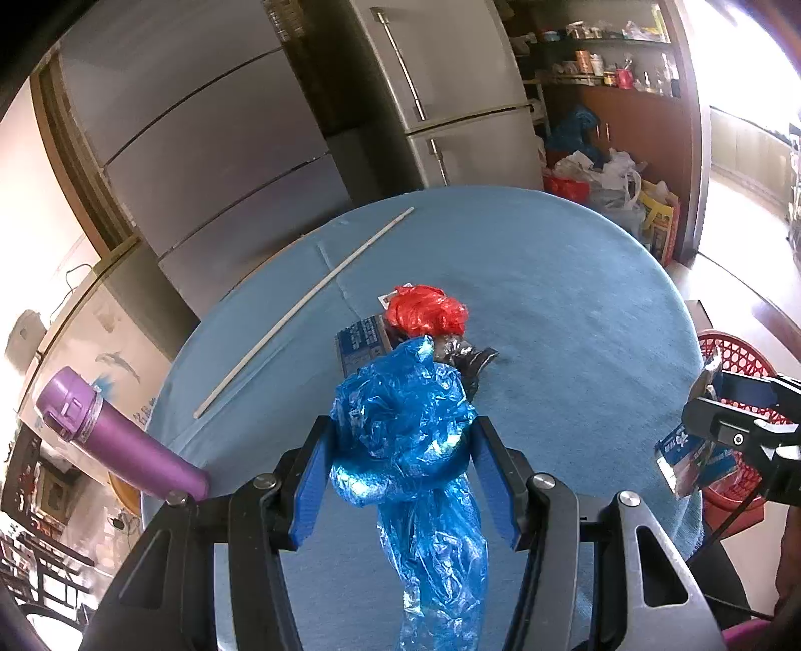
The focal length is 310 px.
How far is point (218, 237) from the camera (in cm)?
67.8
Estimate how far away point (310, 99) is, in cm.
106.0
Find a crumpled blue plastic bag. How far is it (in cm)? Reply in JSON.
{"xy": [406, 441], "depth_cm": 9.8}
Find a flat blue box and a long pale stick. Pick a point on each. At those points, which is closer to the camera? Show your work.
Flat blue box: pixel (361, 343), depth: about 30.6 cm
Long pale stick: pixel (305, 301), depth: about 47.5 cm
Comparison: 30.6 < 47.5
Closer to the camera: flat blue box
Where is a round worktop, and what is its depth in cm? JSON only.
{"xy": [551, 281], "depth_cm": 33.3}
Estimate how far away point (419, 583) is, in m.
0.091
